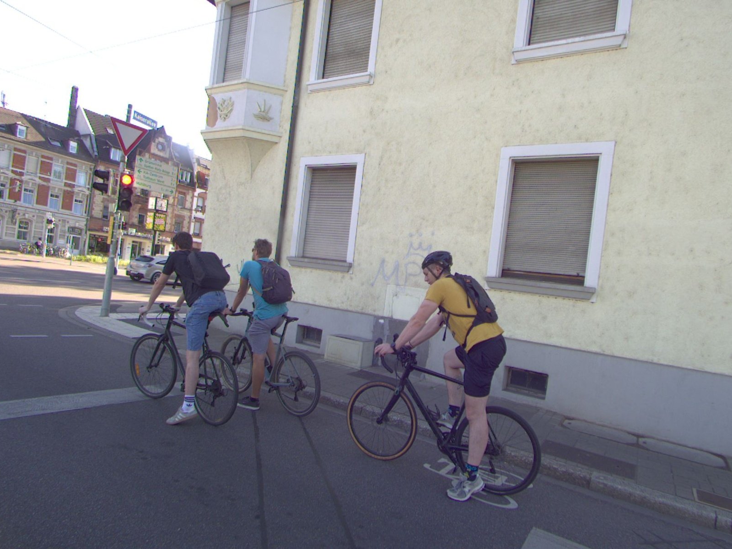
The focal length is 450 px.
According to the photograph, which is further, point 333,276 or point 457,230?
point 333,276

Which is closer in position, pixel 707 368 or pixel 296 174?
pixel 707 368

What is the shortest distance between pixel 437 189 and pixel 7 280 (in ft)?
51.5

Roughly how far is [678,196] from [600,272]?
1.26m

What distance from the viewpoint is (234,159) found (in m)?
9.90

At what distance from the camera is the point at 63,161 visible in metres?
53.1

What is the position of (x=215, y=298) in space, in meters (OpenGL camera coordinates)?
(-1.46, -0.22, -4.42)

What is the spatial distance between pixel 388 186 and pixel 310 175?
6.24 feet

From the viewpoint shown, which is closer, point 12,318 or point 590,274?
point 590,274

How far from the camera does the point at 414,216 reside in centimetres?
754

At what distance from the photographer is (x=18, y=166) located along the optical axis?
49622 millimetres

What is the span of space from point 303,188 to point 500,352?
6.33 metres

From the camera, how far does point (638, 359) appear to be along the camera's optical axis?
5668 mm

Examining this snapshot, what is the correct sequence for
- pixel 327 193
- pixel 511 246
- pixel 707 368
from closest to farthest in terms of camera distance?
pixel 707 368
pixel 511 246
pixel 327 193

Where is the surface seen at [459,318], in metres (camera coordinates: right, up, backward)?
(0.75, -0.34, -3.60)

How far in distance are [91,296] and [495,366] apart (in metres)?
14.6

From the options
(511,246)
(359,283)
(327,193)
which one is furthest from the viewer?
(327,193)

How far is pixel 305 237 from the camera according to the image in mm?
9016

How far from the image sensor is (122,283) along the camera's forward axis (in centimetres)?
2109

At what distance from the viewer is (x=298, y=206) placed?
8.98 metres

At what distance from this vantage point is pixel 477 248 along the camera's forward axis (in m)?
6.94

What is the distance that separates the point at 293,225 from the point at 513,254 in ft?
14.2

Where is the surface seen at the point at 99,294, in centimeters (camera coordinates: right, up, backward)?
(-887, -65, -1533)
